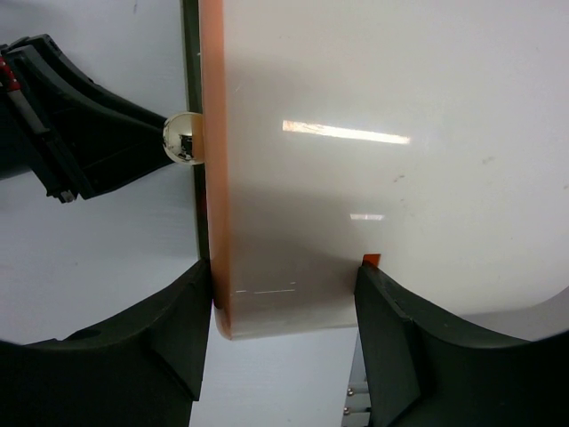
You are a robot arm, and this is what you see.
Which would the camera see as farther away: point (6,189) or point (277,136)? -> point (6,189)
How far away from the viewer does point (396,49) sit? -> approximately 4.2 inches
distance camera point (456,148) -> approximately 4.7 inches
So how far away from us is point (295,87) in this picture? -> approximately 4.1 inches
